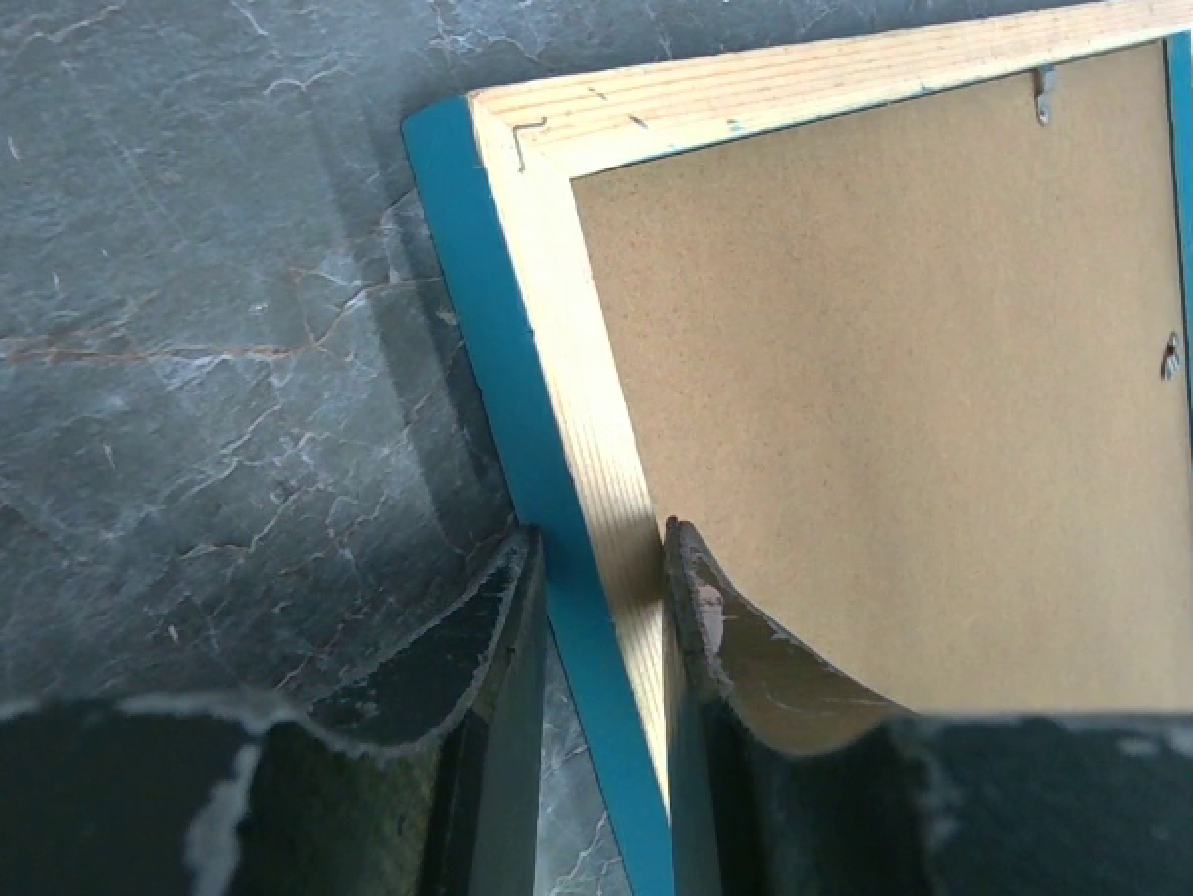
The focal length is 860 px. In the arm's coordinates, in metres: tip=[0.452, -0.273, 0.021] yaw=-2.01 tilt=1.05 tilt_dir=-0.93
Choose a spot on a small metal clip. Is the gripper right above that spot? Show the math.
Small metal clip: at (1047, 78)
Where the gripper would land: (603, 544)
Offset right in the image ~ 0.166 m
Offset up in the image ~ 0.123 m
Image right, in the arm's axes = (cos(yaw), sin(yaw)) = (cos(-2.01), sin(-2.01)) = (-0.425, -0.905)
Image up, in the arm's axes = (-sin(yaw), cos(yaw)) = (0.905, -0.425)
Move = offset right * image right + offset up * image up = 0.166 * (-0.425, -0.905) + 0.123 * (0.905, -0.425) = (0.041, -0.203) m
New position = tip + move = (0.452, -0.273) + (0.041, -0.203) = (0.493, -0.476) m
Length of the move = sqrt(0.041**2 + (-0.203)**2) = 0.207 m
Lined up (within 0.02 m)? 0.207 >= 0.02, so no
